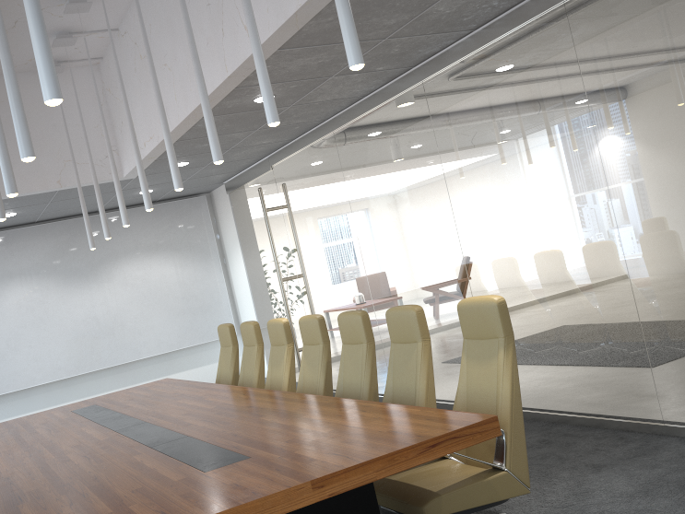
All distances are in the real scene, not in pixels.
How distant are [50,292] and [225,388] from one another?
627cm

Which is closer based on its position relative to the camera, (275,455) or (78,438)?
(275,455)

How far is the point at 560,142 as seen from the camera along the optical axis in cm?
659

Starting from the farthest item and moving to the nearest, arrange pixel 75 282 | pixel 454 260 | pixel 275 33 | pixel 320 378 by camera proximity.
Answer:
pixel 75 282
pixel 454 260
pixel 320 378
pixel 275 33

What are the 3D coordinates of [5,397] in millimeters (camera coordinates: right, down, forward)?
(-5219, 2183, 12447)

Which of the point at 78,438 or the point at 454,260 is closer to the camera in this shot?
the point at 78,438

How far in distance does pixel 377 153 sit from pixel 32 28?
623 centimetres

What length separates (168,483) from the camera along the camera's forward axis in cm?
415

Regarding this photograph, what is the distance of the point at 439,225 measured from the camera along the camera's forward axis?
326 inches

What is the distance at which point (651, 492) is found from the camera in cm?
514

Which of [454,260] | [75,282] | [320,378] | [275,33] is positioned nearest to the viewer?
[275,33]

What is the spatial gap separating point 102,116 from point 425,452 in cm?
555

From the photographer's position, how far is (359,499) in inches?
154

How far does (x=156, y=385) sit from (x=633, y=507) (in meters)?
5.76

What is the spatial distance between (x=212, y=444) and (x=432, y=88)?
14.4 feet

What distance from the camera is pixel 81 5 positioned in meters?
8.03

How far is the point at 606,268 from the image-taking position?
644 centimetres

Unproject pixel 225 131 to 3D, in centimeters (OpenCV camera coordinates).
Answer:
(-130, -140, 901)

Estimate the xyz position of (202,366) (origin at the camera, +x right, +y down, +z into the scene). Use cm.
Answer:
(-240, 187, 1390)

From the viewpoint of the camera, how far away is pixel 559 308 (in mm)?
6988

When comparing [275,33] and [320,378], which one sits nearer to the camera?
[275,33]

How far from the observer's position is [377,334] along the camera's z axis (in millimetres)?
9853

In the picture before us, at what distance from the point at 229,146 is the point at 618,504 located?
6.54 m
